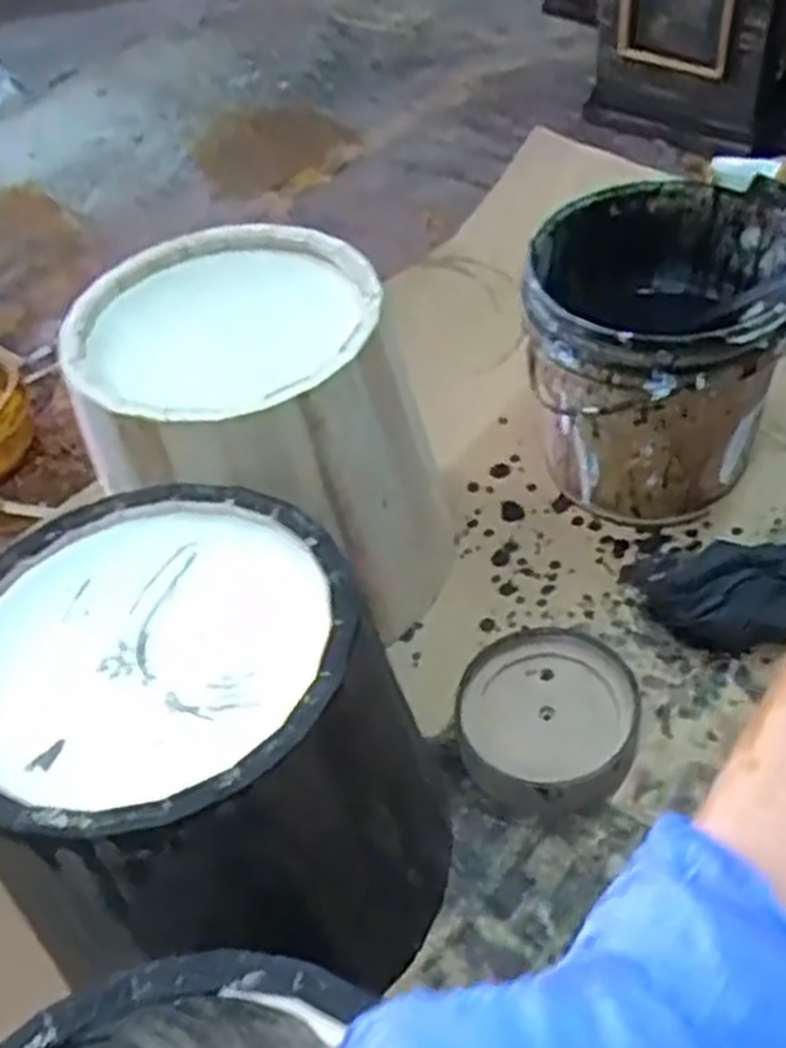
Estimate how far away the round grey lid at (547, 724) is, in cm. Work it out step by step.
Endpoints: (547, 628), (547, 819)
Real size: about 11.5 cm
Size in the image = 819 - 628 = 191 px
Focal length: about 940 px
Depth = focal length * real size / size in the image = 940 * 11.5 / 191 = 56.6 cm
